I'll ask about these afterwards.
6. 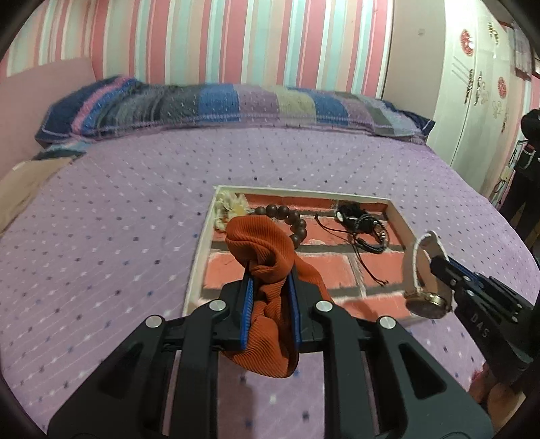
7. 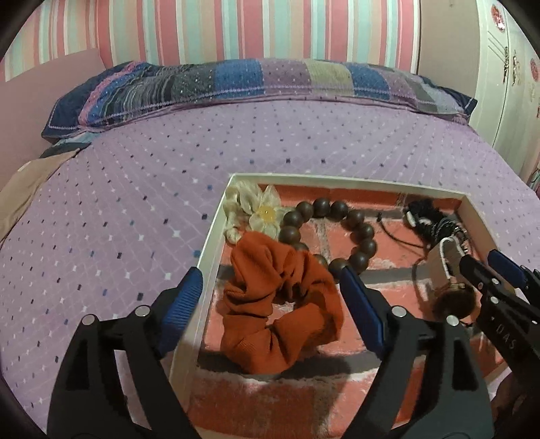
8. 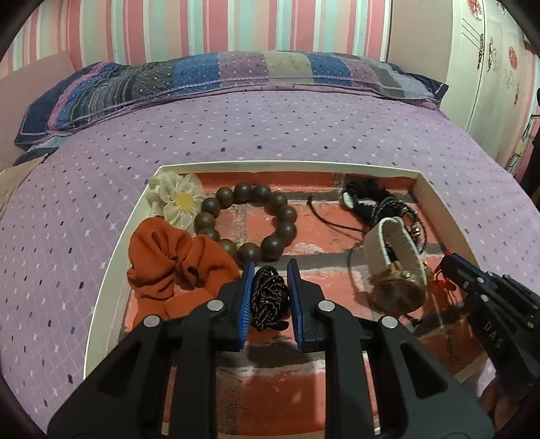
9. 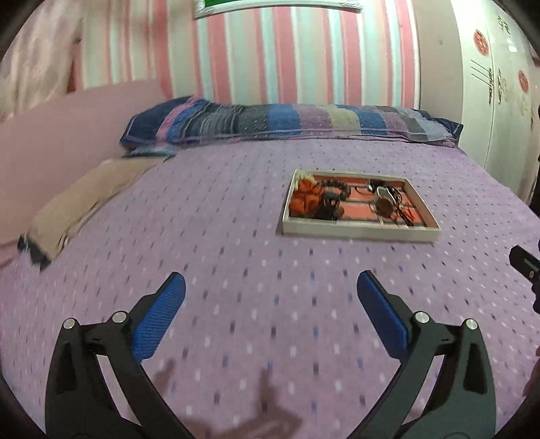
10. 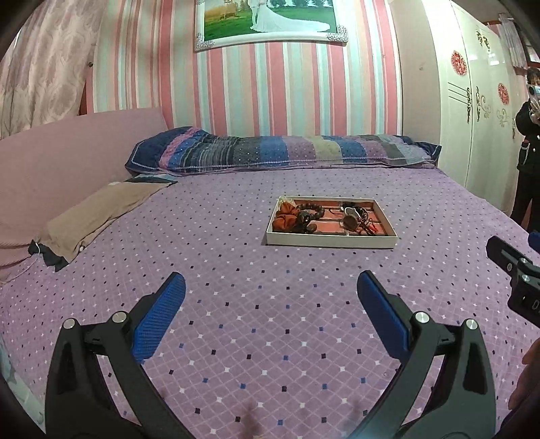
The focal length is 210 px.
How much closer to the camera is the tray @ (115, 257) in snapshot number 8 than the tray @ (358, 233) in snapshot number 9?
235 mm
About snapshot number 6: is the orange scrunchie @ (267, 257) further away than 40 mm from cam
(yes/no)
yes
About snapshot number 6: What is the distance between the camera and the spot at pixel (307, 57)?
1141 mm
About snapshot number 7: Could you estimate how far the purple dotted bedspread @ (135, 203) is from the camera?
259 mm
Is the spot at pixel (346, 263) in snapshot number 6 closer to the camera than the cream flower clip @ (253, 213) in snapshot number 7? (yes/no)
no
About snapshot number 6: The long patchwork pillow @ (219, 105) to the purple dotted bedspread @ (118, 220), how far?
622 mm
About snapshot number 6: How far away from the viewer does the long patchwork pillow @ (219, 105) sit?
734 mm
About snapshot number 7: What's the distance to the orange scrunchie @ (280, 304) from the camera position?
155 mm
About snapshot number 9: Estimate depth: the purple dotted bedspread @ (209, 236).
412 mm
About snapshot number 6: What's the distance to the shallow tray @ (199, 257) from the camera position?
233 mm
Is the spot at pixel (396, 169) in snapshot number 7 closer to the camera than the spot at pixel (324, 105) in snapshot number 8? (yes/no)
yes
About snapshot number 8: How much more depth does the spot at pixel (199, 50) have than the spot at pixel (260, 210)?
717 mm
